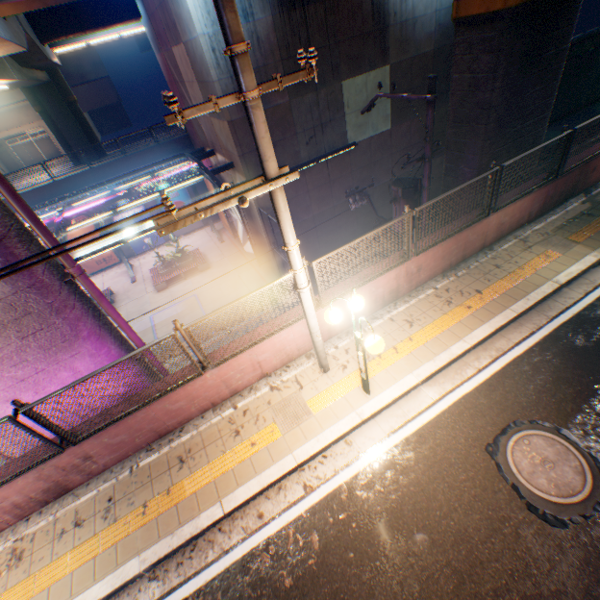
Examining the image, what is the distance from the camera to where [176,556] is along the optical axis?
4.84 metres

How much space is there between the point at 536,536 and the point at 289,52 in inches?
683

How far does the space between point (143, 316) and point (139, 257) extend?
8.81 meters

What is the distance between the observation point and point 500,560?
4.04 metres

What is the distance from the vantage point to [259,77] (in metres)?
13.5

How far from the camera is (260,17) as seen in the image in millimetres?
12485

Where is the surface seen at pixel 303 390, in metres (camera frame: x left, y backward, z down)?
(-0.07, -6.32, 1.87)

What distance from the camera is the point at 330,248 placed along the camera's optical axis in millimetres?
20428

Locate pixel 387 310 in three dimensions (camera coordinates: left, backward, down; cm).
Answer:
(-211, -745, 25)

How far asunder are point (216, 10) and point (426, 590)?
6.98 meters

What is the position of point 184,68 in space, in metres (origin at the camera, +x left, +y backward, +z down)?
(5.99, -15.98, -11.95)

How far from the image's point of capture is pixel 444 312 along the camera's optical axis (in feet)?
23.1

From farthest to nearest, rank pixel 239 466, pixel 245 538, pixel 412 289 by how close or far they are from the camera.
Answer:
pixel 412 289
pixel 239 466
pixel 245 538

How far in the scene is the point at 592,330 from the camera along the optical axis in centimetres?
616

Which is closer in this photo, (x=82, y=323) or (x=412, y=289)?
(x=82, y=323)

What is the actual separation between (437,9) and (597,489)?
69.1 feet

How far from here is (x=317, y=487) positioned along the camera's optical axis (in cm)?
514

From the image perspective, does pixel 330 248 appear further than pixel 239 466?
Yes

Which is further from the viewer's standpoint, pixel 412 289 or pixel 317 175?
pixel 317 175

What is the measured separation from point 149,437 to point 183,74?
18.6 metres

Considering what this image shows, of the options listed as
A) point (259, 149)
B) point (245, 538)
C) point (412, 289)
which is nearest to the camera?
point (259, 149)

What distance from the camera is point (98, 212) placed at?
2347 cm

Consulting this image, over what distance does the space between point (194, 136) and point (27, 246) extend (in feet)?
65.4
